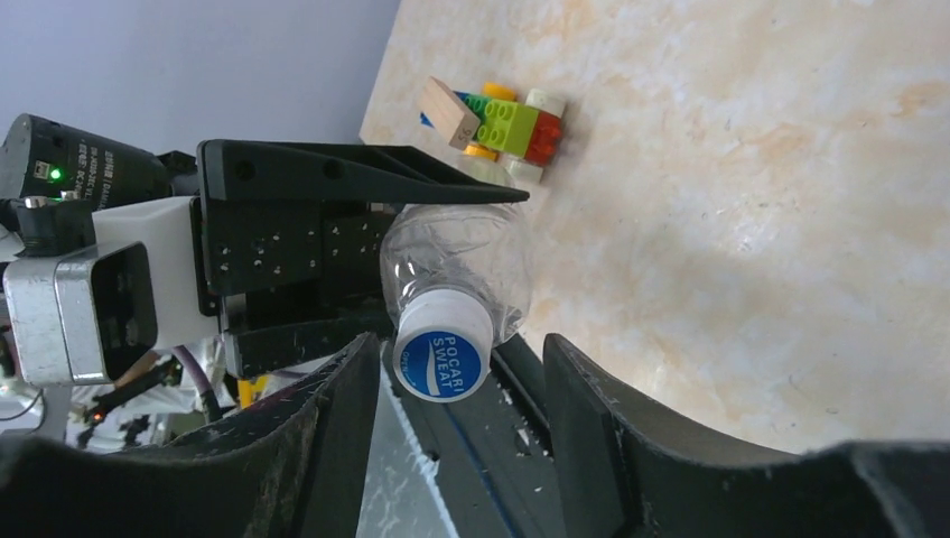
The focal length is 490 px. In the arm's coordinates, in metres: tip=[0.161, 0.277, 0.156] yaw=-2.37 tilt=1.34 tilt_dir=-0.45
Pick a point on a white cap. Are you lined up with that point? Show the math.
White cap: pixel (446, 330)
Going straight down, the gripper lands at: (462, 339)
Offset right in the image ≈ 0.006 m, ignoring height (the point only appears left of the landing spot because of the viewpoint)
Offset up in the image ≈ 0.001 m
Image right, in the arm's axes = (cos(yaw), sin(yaw)) = (cos(-2.37), sin(-2.37)) = (-0.717, -0.697)
Image up, in the arm's axes = (-sin(yaw), cos(yaw)) = (0.697, -0.717)
Move = offset right · image right + offset up · image up = 0.006 · (-0.717, -0.697) + 0.001 · (0.697, -0.717) = (-0.004, -0.005) m
Goal = tip + move = (0.161, 0.277) + (-0.004, -0.005) = (0.157, 0.272) m
Length of the move = √((-0.004)² + (-0.005)²) = 0.006 m
Lined up (within 0.02 m)? 0.006 < 0.02, so yes
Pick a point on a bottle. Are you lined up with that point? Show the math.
Bottle: pixel (456, 262)
Going straight down, the gripper lands at: (462, 339)
Offset right in the image ≈ -0.020 m
Offset up in the image ≈ 0.032 m
Image right, in the arm's axes = (cos(yaw), sin(yaw)) = (cos(-2.37), sin(-2.37)) = (-0.717, -0.697)
Image up, in the arm's axes = (-sin(yaw), cos(yaw)) = (0.697, -0.717)
Move = offset right · image right + offset up · image up = -0.020 · (-0.717, -0.697) + 0.032 · (0.697, -0.717) = (0.037, -0.009) m
Goal = tip + move = (0.161, 0.277) + (0.037, -0.009) = (0.198, 0.268) m
Length of the move = √(0.037² + (-0.009)²) = 0.038 m
Lined up (within 0.02 m)? 0.038 ≥ 0.02, so no
